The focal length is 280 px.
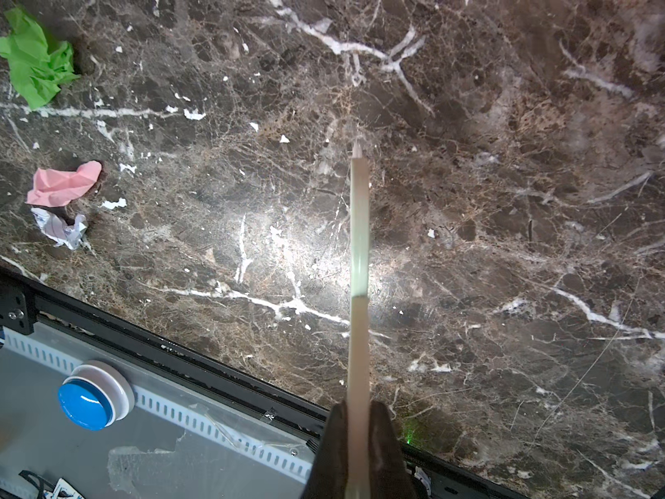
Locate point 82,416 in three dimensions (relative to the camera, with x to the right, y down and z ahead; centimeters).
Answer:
(-31.8, 20.0, 37.9)

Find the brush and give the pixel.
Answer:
[358,259]

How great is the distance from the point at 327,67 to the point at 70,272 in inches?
14.74

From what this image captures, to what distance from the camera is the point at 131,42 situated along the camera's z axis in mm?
260

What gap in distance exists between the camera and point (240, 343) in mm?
332

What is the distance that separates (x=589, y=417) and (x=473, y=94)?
30.5cm

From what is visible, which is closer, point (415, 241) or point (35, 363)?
point (415, 241)

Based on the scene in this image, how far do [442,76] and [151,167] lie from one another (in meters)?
0.276

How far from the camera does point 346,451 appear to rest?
0.075 metres

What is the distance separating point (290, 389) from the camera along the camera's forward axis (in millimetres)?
333

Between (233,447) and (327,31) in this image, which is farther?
(233,447)

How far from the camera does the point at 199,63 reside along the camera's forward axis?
0.823ft

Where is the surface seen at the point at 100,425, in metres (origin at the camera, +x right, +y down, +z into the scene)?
(-0.298, 0.213, 0.380)

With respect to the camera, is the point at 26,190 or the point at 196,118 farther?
the point at 26,190

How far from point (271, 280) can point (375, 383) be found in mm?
155

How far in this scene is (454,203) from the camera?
9.00 inches

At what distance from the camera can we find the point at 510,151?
20.8 cm

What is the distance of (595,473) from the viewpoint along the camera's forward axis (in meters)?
0.265
